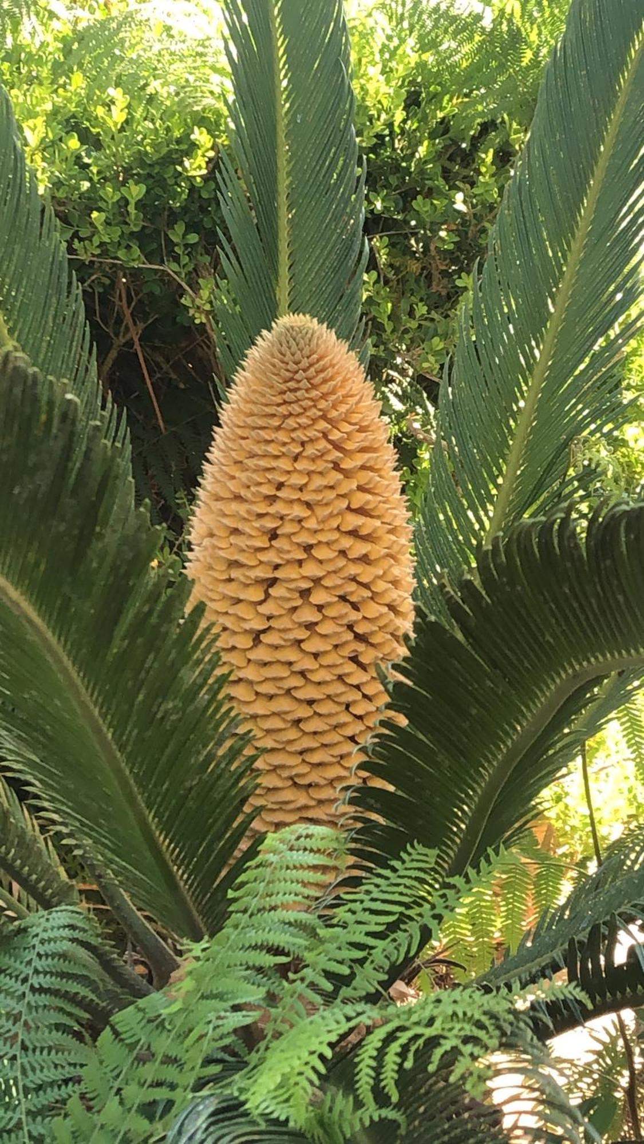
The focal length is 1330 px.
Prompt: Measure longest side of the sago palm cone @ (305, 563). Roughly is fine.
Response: Roughly 0.4m.

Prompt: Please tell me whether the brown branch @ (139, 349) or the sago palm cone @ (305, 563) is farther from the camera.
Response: My answer is the brown branch.

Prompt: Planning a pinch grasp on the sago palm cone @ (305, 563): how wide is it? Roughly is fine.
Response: Maybe 0.2m.

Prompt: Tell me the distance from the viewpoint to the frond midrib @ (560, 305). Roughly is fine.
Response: It's 1.3m away.

